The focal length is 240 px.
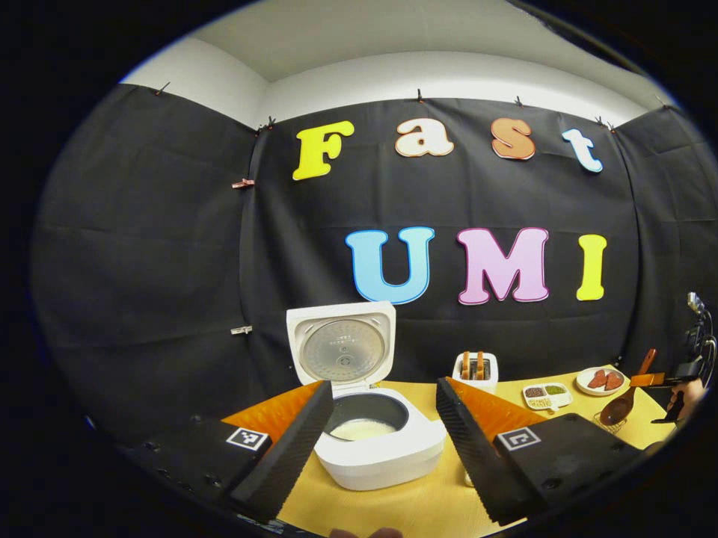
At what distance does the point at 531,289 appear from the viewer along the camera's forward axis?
0.705 metres

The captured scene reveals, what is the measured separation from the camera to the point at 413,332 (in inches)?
33.16

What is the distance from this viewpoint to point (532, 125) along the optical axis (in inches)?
25.81

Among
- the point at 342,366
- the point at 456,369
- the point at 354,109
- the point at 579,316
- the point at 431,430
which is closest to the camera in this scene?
the point at 431,430

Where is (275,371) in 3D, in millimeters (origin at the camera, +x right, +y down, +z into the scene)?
(-409, 552, 999)

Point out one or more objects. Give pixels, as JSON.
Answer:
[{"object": "small wire holder", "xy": [612, 428]}, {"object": "yellow wooden table", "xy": [425, 508]}]

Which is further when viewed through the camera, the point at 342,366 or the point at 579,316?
the point at 579,316

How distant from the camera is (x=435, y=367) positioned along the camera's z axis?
32.09 inches

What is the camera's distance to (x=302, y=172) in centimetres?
96.8

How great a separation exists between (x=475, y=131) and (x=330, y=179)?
0.658 m

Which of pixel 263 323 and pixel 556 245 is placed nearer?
pixel 556 245

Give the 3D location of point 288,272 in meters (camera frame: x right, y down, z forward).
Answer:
(-0.302, 0.016, 0.987)

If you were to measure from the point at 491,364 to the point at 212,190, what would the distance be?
1245mm

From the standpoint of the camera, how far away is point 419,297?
837 mm

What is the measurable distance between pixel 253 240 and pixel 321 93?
0.983 meters

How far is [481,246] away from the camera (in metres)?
0.764

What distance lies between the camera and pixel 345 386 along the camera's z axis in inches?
20.93

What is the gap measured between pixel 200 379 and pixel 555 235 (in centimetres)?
151.1
